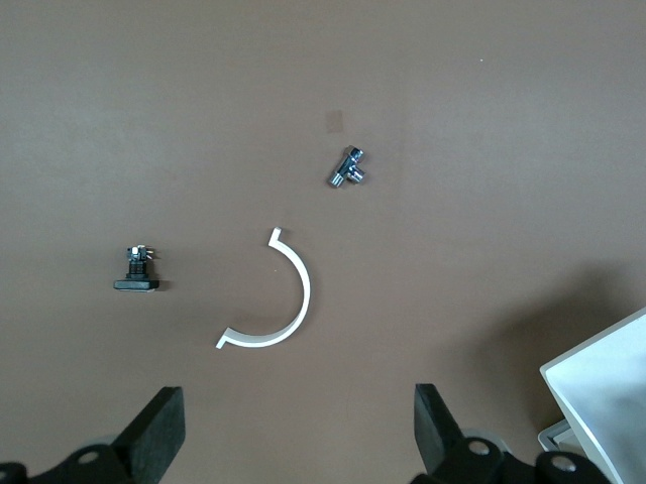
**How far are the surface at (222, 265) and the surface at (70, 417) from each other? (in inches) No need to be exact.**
I'd say 14in.

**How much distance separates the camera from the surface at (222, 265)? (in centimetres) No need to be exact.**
Close to 56cm.

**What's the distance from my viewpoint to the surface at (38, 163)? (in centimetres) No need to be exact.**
It's roughly 54cm from the lens.

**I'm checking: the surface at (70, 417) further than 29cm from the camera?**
Yes.

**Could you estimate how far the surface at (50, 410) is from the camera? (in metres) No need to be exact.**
0.60m, roughly.

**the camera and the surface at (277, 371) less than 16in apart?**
No.

